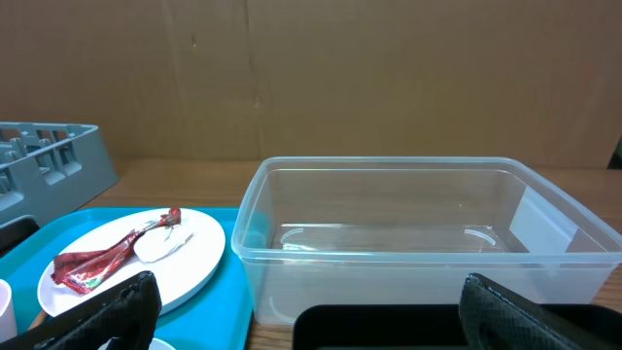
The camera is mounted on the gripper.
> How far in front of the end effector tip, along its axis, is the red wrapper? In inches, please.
Looking down the gripper's axis, the fingertips are behind the red wrapper by 7.3 in.
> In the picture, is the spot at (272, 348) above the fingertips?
No.
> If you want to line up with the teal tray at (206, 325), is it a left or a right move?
Aligning the TCP with the teal tray requires a shift to the left.
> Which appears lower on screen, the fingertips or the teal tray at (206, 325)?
In the 2D image, the teal tray at (206, 325) appears lower than the fingertips.
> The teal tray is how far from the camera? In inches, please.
The scene depth at the teal tray is 11.5 in.
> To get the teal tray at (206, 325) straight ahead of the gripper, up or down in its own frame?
In the end effector's frame, the vertical direction toward the teal tray at (206, 325) is down.
